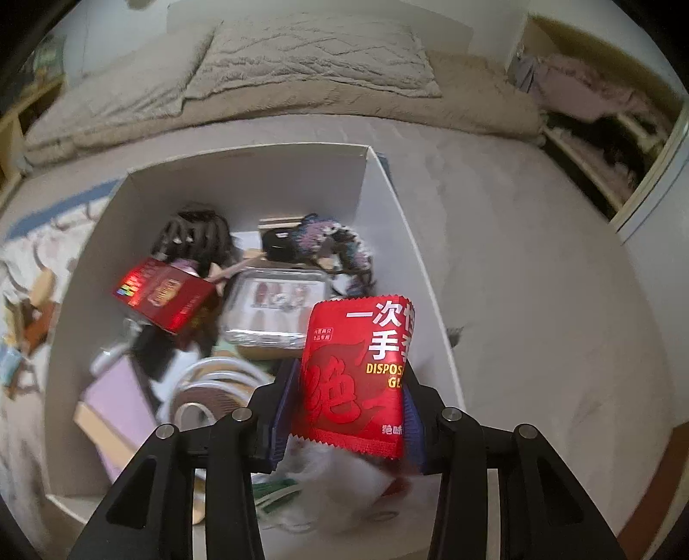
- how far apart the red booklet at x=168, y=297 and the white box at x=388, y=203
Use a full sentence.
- A string stretched from the red booklet at x=168, y=297 to the white box at x=388, y=203 would measure 18.3 centimetres.
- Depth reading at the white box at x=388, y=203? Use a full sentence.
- The distance from the camera to the white box at x=388, y=203 is 20.1 centimetres.
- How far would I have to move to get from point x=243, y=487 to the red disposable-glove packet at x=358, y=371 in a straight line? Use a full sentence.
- The segment joining point x=243, y=487 and the red disposable-glove packet at x=358, y=371 has a length of 6.1 centimetres.
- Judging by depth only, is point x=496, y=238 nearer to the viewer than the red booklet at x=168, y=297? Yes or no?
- No.
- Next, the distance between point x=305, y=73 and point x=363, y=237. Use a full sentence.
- Measured in 3D, the distance from point x=305, y=73 to point x=363, y=237 is 51.5 centimetres.
